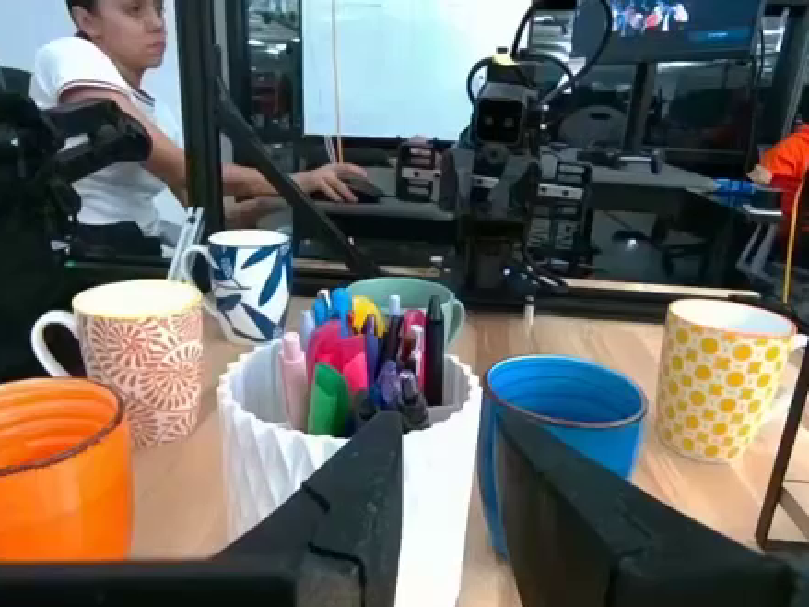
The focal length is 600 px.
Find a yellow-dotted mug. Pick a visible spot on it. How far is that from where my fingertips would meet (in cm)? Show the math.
Where the fingertips would meet: pixel (458, 435), depth ≈ 10.9 cm
Yellow-dotted mug: pixel (730, 342), depth ≈ 40.3 cm
Forward = object depth − fingertip depth = 40.3 − 10.9 = 29.4 cm
Right of the fingertips ≈ 21.2 cm
Down from the fingertips ≈ -1.2 cm
Straight-line distance = √(forward² + right² + down²) = √(29.4² + 21.2² + (-1.2)²) = 36.3 cm
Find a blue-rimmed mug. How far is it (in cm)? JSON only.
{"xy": [247, 255], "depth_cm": 58.8}
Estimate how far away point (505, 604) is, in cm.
31.3
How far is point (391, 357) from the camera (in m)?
0.281
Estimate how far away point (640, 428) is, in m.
0.300
